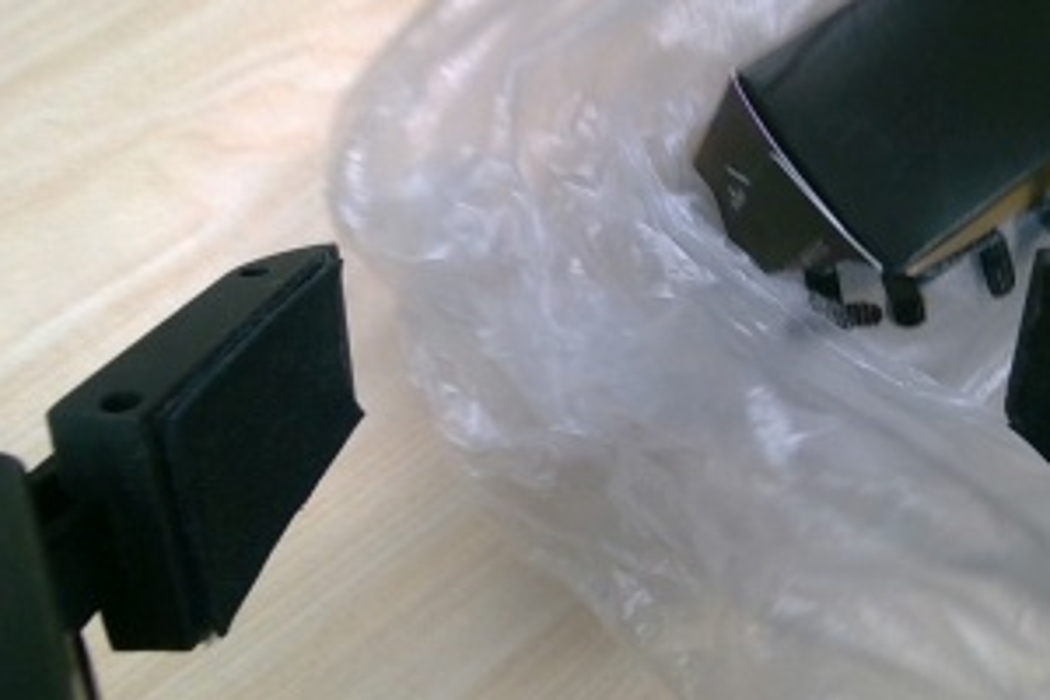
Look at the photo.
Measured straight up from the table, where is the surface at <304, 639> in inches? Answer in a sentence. Relative to the table, the height of the surface at <304, 639> is 0.0 in.
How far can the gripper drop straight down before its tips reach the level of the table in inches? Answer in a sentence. To bring its tips level with the table, the hand must descend 3.0 in.
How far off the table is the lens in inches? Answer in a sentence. The camera is 7.2 in above the table.
